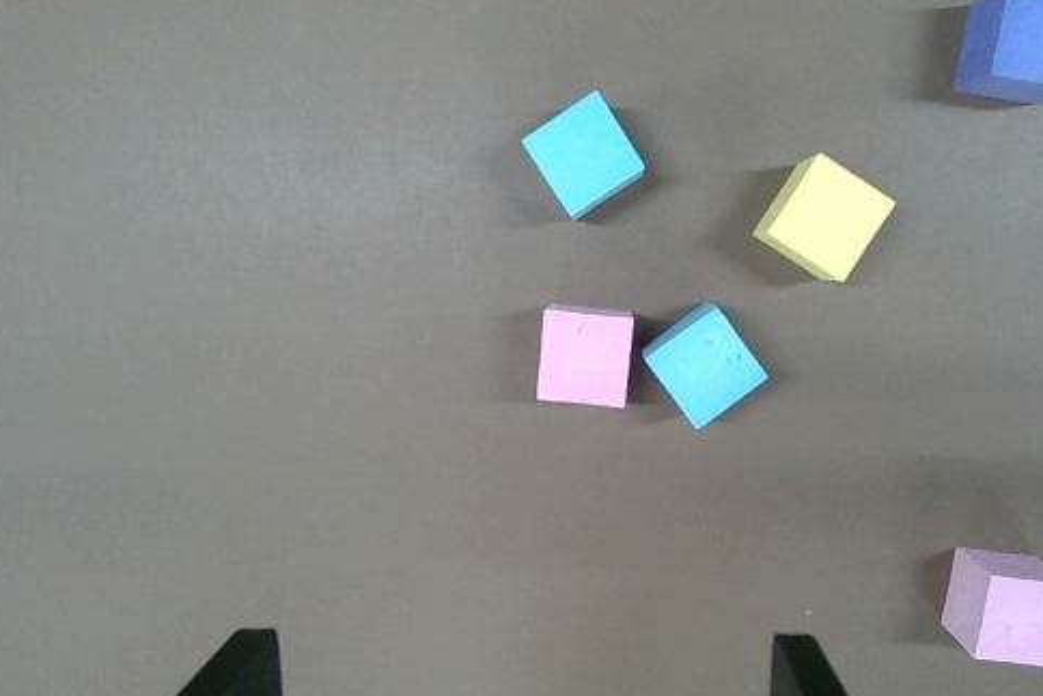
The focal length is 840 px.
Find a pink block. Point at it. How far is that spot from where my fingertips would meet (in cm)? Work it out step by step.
Where the fingertips would meet: pixel (525, 682), depth ≈ 16.4 cm
Pink block: pixel (1009, 606), depth ≈ 57.2 cm
Forward = object depth - fingertip depth = 57.2 - 16.4 = 40.8 cm
Right of the fingertips ≈ 30.8 cm
Down from the fingertips ≈ 10.3 cm
Distance = sqrt(forward^2 + right^2 + down^2) = sqrt(40.8^2 + 30.8^2 + 10.3^2) = 52.1 cm
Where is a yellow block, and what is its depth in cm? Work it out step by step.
Pixel: (826, 212)
Edges: (796, 260), (852, 174)
Size in the image = sqrt((852 - 796)^2 + (260 - 174)^2) = 103 px
Real size ≈ 6.6 cm
Distance = focal length * real size / size in the image = 840 * 6.6 / 103 = 53.8 cm
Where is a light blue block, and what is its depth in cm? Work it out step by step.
Pixel: (582, 151)
Edges: (558, 114), (611, 195)
Size in the image = sqrt((611 - 558)^2 + (195 - 114)^2) = 97 px
Real size ≈ 6.3 cm
Distance = focal length * real size / size in the image = 840 * 6.3 / 97 = 54.6 cm
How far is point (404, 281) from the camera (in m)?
0.62
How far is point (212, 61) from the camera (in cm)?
60.3
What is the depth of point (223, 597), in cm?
65.5
